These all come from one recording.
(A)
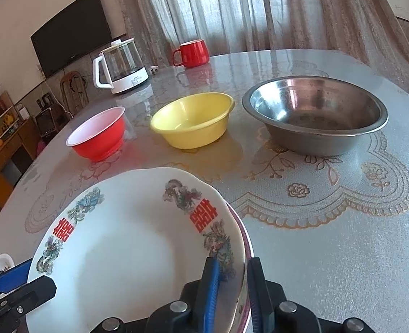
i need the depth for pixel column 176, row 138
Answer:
~0.273 m
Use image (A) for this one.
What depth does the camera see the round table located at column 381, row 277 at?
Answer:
~0.109 m
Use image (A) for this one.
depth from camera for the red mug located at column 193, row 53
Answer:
~0.654 m
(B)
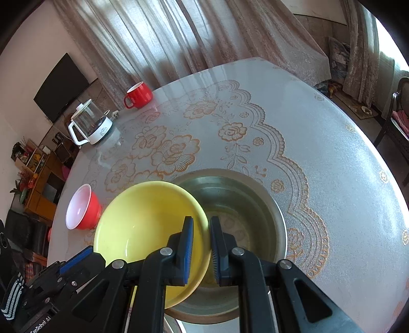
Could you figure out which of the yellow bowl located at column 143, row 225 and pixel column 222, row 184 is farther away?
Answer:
pixel column 222, row 184
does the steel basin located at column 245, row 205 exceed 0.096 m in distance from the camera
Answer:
yes
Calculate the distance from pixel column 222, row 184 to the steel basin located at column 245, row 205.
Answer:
~0.036 m
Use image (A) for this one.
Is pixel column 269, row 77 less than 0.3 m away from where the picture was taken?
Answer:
no
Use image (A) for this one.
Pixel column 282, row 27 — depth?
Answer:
~1.434 m
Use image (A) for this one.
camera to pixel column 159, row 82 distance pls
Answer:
~0.639 m
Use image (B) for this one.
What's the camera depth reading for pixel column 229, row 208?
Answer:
~0.201 m
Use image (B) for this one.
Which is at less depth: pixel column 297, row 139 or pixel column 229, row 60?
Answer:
pixel column 297, row 139
